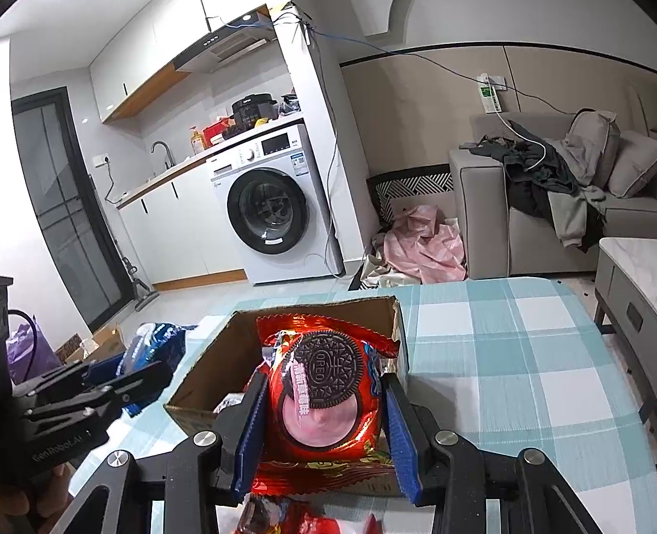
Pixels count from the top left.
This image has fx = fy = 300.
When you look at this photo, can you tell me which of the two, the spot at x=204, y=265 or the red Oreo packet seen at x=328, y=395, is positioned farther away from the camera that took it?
the spot at x=204, y=265
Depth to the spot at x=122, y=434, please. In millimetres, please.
367 millimetres
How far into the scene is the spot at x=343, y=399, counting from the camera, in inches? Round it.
4 inches
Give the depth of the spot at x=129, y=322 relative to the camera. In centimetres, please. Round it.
238 centimetres
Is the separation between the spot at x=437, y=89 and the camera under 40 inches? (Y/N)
N
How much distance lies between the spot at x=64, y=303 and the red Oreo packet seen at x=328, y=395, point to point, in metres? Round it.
2.08 metres
